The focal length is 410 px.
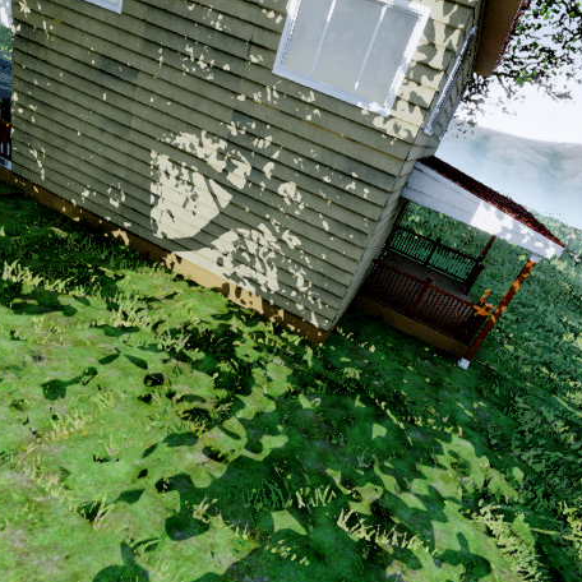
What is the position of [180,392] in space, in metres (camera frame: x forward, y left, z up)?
(5.63, 1.54, -1.43)

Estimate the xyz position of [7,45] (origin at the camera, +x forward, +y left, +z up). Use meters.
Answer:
(28.42, 18.96, 16.29)

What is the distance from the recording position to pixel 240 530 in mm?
4157

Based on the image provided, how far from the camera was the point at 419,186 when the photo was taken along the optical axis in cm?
833

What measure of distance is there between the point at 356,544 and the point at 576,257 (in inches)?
1164

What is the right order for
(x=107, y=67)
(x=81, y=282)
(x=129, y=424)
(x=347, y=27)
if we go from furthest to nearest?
1. (x=107, y=67)
2. (x=81, y=282)
3. (x=347, y=27)
4. (x=129, y=424)

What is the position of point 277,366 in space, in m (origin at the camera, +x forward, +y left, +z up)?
(6.89, 0.23, -1.31)

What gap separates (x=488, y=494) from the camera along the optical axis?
19.1 ft

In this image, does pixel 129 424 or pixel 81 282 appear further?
pixel 81 282

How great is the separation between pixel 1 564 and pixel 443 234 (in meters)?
20.5

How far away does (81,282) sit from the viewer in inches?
283

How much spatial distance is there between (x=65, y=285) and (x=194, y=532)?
15.9ft

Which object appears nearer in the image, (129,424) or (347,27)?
(129,424)

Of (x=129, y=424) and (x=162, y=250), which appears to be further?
(x=162, y=250)

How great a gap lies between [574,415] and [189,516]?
8805 mm

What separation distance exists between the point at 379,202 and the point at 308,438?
3.86m

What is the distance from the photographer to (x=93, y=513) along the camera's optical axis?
384 cm

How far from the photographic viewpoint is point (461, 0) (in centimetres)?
561

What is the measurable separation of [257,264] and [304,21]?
3.95 metres

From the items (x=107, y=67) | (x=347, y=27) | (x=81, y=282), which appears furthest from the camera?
(x=107, y=67)

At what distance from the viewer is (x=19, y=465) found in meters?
4.03

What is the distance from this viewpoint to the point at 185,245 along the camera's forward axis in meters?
8.34

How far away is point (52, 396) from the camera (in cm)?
489
